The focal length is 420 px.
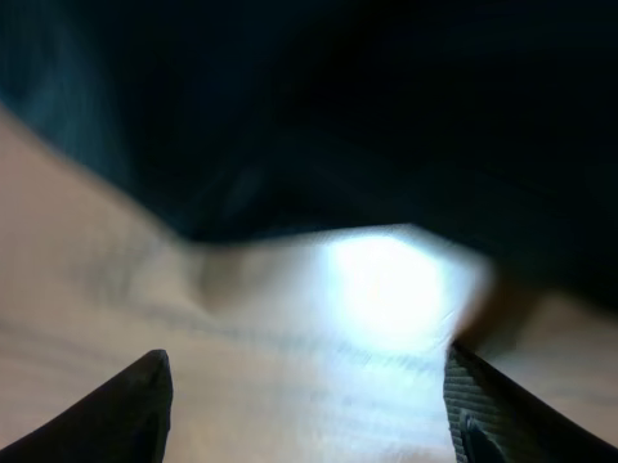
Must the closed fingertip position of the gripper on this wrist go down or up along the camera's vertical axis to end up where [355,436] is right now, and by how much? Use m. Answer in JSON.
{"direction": "down", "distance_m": 0.025}

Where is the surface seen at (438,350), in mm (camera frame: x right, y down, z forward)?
(29, 27, 94)

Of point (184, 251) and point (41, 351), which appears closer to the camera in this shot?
point (184, 251)

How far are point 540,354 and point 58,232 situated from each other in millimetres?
114

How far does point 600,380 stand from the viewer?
0.285 feet

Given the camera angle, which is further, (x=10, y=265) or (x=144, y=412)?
(x=10, y=265)

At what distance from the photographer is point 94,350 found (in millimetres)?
128

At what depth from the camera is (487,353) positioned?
3.58 inches

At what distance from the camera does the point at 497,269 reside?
79 mm

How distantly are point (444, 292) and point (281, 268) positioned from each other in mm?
34

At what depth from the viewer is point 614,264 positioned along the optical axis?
0.240 feet

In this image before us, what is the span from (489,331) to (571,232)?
1.06 inches

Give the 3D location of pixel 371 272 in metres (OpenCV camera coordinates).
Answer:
(0.013, 0.008, 0.087)

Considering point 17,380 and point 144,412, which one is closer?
point 144,412

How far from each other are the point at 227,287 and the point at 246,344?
0.019m

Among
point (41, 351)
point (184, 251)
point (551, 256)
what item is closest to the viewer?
point (551, 256)

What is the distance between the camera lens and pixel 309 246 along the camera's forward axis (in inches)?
3.41

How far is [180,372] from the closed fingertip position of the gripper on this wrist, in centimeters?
4.7

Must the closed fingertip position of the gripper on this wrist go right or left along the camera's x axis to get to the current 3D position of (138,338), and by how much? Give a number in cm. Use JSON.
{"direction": "left", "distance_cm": 4.8}

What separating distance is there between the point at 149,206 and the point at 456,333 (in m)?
0.072

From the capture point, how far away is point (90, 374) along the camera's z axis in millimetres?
137

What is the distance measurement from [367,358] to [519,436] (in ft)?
0.133

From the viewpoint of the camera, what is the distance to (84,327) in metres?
0.122

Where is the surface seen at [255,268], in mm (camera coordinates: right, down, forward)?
(-12, 8, 93)

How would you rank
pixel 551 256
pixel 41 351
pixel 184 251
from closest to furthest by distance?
pixel 551 256, pixel 184 251, pixel 41 351

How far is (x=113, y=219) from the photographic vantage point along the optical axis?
95 mm

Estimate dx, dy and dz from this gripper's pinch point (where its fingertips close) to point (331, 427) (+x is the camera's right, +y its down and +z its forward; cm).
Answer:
(0.7, 2.2, 2.5)
